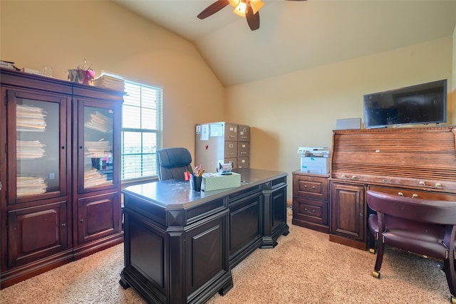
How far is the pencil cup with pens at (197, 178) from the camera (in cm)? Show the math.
Edge pixels: (198, 165), (194, 190)
Real size: about 22.4 cm
Apparent size = sqrt((198 - 194)^2 + (190 - 165)^2) = 25 px
Focal length: about 200 px
Depth = focal length * real size / apparent size = 200 * 22.4 / 25 = 179.2 cm
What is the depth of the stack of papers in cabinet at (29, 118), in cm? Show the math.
Edge pixels: (16, 115), (46, 115)
Real size: about 30.0 cm
Apparent size = 46 - 16 = 30 px
Depth = focal length * real size / apparent size = 200 * 30.0 / 30 = 200.0 cm
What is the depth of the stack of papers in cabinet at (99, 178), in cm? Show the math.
Edge pixels: (84, 185), (112, 180)
Real size: about 34.2 cm
Apparent size = sqrt((112 - 84)^2 + (185 - 180)^2) = 28 px
Depth = focal length * real size / apparent size = 200 * 34.2 / 28 = 244.3 cm
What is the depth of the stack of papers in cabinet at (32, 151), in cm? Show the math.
Edge pixels: (16, 151), (45, 151)
Real size: about 28.7 cm
Apparent size = 45 - 16 = 29 px
Depth = focal length * real size / apparent size = 200 * 28.7 / 29 = 197.9 cm
